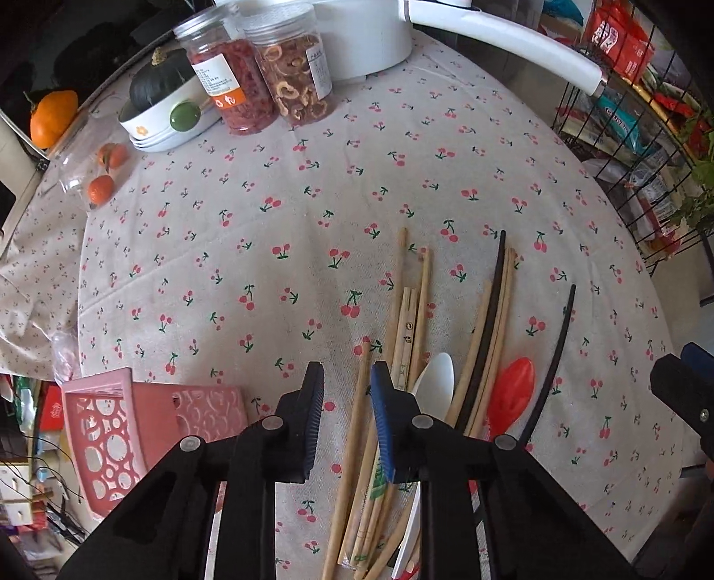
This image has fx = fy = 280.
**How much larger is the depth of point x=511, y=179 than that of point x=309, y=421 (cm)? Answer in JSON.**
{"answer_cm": 10.2}

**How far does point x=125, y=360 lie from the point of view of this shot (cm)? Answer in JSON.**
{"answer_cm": 18.5}

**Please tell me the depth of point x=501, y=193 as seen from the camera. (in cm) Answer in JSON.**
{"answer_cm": 18.4}

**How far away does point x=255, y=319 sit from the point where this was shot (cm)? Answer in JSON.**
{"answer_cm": 18.1}

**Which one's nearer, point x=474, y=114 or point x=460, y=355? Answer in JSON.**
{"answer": "point x=460, y=355"}

